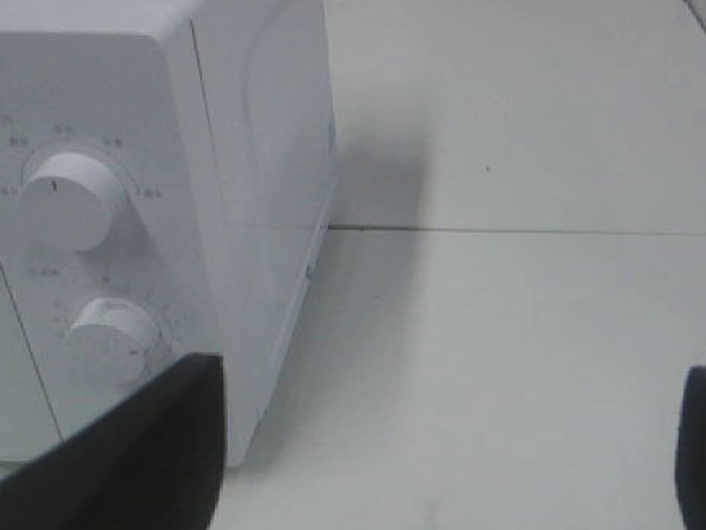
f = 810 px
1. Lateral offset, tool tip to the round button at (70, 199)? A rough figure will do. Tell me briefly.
Approximately 0.15 m to the left.
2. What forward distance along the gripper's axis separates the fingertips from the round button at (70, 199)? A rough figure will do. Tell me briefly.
0.20 m.
